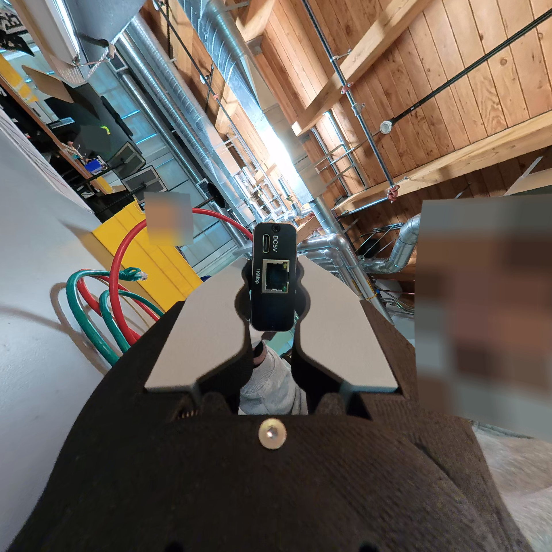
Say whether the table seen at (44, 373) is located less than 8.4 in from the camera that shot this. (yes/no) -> yes
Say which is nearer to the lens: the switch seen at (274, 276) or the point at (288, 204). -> switch seen at (274, 276)
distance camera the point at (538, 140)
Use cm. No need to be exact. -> 155
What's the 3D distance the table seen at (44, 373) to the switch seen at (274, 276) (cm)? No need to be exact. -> 12
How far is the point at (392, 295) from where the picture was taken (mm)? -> 3540
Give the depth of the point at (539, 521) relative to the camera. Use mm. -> 219
